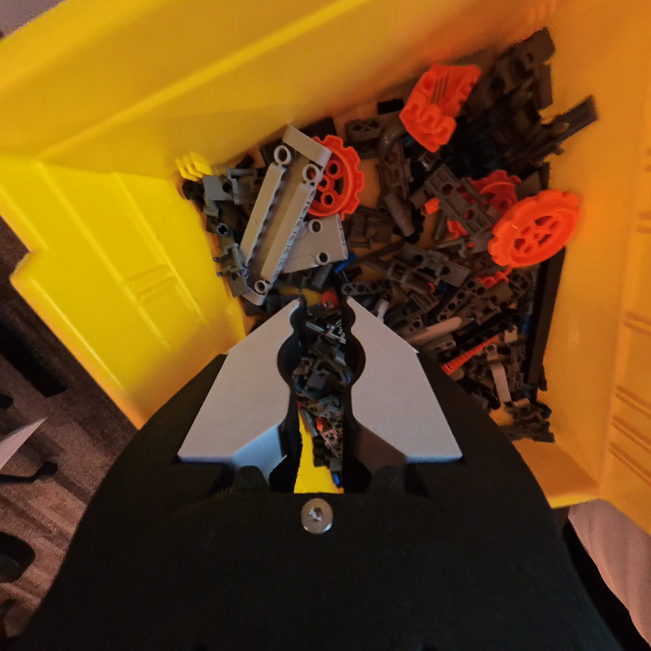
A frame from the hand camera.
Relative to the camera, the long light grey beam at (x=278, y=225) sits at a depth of 14.4 centimeters.
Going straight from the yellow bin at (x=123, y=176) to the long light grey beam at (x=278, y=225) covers 6.6 centimeters.
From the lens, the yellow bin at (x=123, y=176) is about 10.9 centimeters away.
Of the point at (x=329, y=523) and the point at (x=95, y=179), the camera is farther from the point at (x=95, y=179).
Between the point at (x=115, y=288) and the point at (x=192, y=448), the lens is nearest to the point at (x=192, y=448).
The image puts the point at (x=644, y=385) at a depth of 13.5 centimeters.
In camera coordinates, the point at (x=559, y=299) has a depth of 16.4 centimeters.
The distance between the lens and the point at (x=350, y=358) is 10.6 centimeters.
